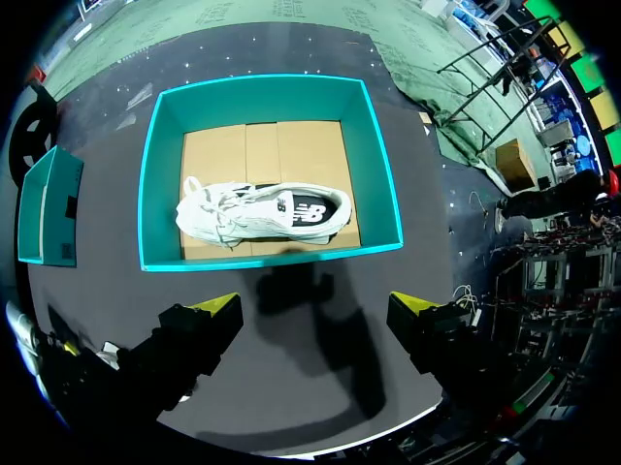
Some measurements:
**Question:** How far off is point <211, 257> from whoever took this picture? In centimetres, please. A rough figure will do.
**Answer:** 34 cm

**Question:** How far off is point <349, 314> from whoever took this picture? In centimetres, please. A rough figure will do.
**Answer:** 38 cm

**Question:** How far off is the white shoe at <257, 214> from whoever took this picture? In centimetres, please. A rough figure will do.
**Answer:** 28 cm

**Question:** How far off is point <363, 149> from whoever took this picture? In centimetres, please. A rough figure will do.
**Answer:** 35 cm

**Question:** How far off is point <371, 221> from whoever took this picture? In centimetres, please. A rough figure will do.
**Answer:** 35 cm

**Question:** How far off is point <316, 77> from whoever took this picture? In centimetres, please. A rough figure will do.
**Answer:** 29 cm

